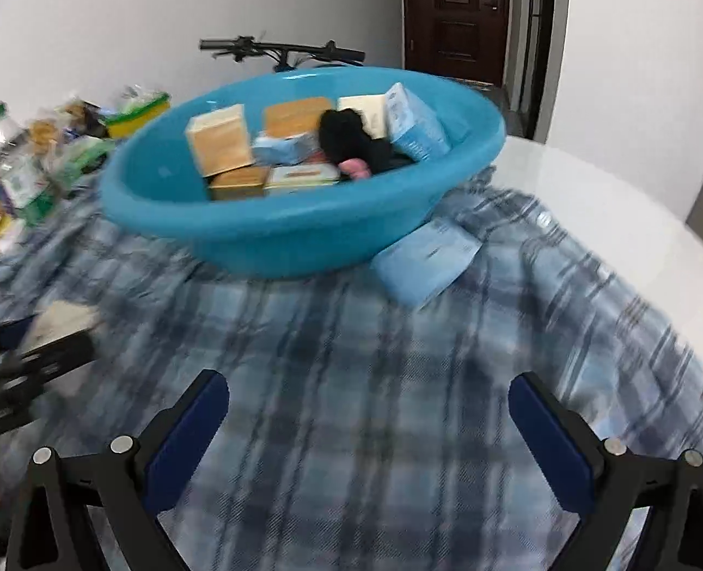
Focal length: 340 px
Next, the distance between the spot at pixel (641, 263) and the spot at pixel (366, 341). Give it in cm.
Straight line: 28.7 centimeters.
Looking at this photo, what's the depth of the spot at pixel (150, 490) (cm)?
Maybe 5.6 centimeters.
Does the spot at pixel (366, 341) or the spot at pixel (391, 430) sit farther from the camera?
That would be the spot at pixel (366, 341).
